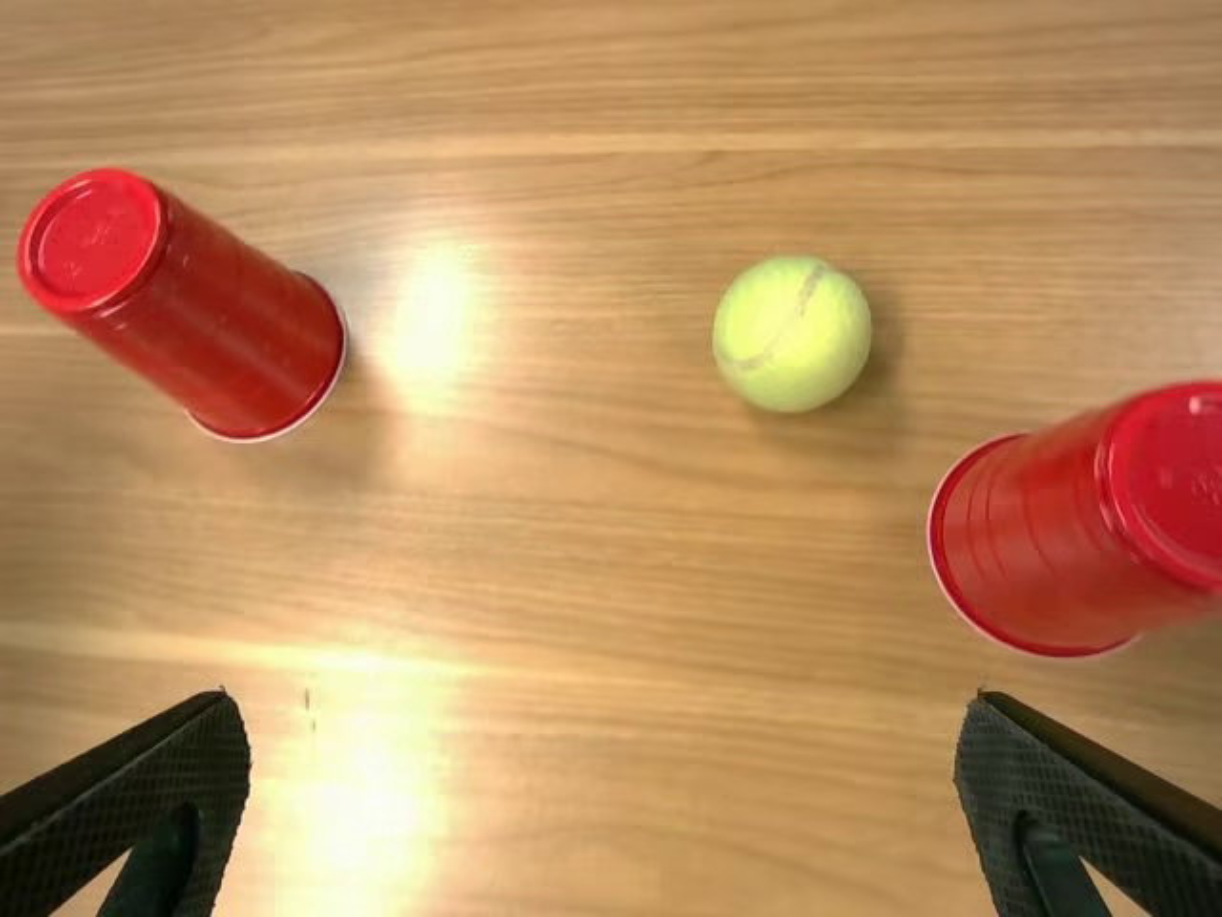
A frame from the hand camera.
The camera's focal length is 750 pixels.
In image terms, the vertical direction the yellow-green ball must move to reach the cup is down.
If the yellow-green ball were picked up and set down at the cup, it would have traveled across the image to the right.
